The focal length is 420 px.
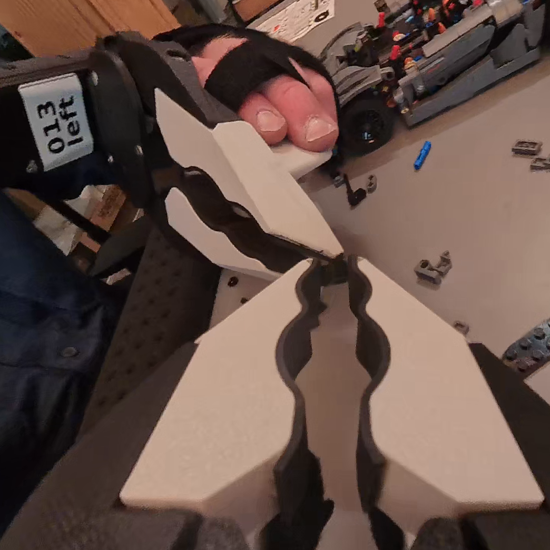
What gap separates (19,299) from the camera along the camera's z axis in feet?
1.374

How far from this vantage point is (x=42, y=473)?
384mm

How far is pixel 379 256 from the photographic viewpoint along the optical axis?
0.278 metres

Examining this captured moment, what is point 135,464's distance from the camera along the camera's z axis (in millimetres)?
70

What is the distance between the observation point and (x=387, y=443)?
6.8 centimetres

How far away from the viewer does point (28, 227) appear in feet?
1.469

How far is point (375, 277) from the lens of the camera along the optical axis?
115 millimetres

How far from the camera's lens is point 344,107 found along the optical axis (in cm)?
33.2

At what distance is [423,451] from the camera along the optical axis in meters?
0.066
